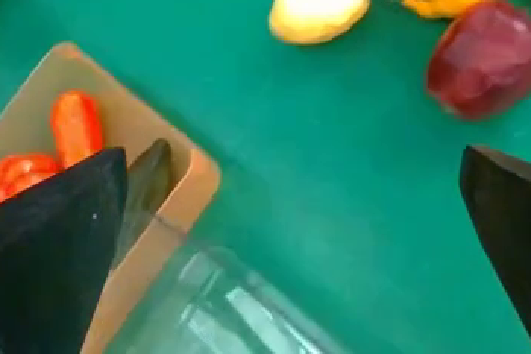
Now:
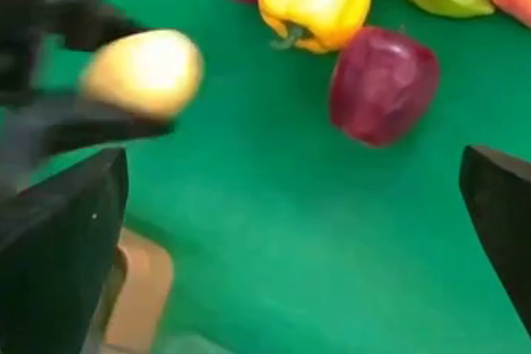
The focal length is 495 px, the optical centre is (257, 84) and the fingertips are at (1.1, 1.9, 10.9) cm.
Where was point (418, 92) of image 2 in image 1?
[527, 75]
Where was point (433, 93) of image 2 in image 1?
out of view
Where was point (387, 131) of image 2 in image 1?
[484, 105]
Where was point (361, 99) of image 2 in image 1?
[470, 65]
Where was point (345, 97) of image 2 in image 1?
[450, 62]
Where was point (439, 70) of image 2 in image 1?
out of view
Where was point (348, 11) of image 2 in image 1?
out of view
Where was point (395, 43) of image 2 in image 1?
[519, 20]
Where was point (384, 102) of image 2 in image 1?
[493, 73]
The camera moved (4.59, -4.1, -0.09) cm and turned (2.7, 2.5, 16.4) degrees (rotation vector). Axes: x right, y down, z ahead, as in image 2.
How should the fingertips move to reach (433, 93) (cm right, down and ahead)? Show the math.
Same point in image 1: out of view, so can't triangulate
Estimated depth ≈ 32.0 cm
Right of the camera = (x - centre x) · depth / focal length = (433 - 257) · 32.0 / 495 = 11.4 cm
Down from the camera = (y - centre y) · depth / focal length = (93 - 84) · 32.0 / 495 = 0.6 cm
From the fingertips = (right, down, depth) - fingertips = (11.4, 0.6, 32.0) - (1.1, 1.9, 10.9) = (10.3, -1.3, 21.1) cm
Would closing now pinch that exact spot? no
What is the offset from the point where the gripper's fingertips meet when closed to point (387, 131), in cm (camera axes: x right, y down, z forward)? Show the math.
Same point in image 1: (484, 105)
Lens distortion: small
Without the rotation = (484, 105) rotated by (-2.7, -2.5, -16.4) degrees = (459, 67)
Shift in x = 459 - 387 = 72 px
Pixels from centre = 459 - 257 = 202 px
Depth = (focal length · move right - pixels from centre · move ahead) / shift = (495 · 4.59 - 202 · (-0.09)) / 72 = (2272.05 - (-18.18)) / 72 = 2290.23 / 72 = 31.8 cm
Right of the camera = (x - centre x) · depth / focal length = (387 - 257) · 31.8 / 495 = 8.4 cm
Down from the camera = (y - centre y) · depth / focal length = (131 - 84) · 31.8 / 495 = 3.0 cm
From the fingertips = (right, down, depth) - fingertips = (8.4, 3.0, 31.8) - (1.1, 1.9, 10.9) = (7.3, 1.1, 20.9) cm
Would closing now pinch that exact spot? no
